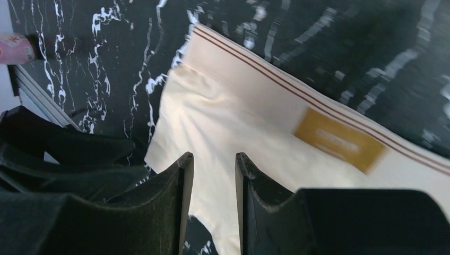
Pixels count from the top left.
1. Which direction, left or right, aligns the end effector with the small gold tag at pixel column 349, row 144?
Right, that's it.
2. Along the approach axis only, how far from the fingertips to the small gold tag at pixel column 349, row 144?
Close to 0.4 inches.
